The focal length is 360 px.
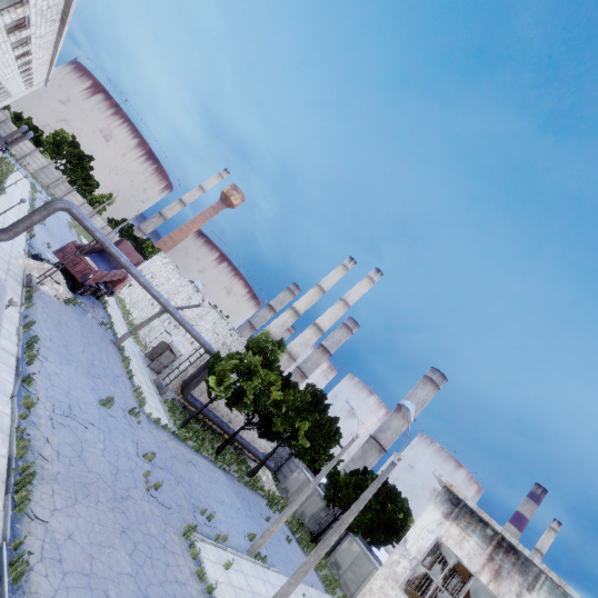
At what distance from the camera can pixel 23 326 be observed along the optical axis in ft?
60.9

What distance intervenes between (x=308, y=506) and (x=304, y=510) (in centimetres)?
61

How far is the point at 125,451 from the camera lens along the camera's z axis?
58.3ft

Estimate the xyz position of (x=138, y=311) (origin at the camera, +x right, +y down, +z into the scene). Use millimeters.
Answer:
(-19046, 1411, 44040)

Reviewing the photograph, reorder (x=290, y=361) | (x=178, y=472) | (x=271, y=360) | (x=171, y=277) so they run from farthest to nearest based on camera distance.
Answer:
(x=290, y=361) > (x=171, y=277) > (x=271, y=360) > (x=178, y=472)

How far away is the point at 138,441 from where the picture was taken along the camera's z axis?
19302 millimetres

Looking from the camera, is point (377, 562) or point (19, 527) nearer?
point (19, 527)

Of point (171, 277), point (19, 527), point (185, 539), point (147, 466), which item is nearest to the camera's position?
point (19, 527)

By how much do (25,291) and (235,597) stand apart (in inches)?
786

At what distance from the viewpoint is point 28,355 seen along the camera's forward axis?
54.7ft

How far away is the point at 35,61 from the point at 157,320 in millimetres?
24547

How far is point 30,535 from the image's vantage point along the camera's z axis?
10013 millimetres

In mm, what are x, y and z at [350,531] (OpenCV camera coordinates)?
(4950, 21623, 33857)

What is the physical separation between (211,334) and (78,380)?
1584cm

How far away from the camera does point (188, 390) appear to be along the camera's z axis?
31.7m

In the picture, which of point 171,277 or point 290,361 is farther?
point 290,361

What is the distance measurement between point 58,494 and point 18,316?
11.1 meters

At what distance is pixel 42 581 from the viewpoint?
9316 mm

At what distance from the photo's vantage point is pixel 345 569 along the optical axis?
109 feet

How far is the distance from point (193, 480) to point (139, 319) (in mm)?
25136

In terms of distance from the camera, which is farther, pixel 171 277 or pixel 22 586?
pixel 171 277

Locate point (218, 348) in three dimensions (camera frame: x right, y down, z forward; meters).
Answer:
(-7.46, 4.58, 34.32)

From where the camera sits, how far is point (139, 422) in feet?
70.6
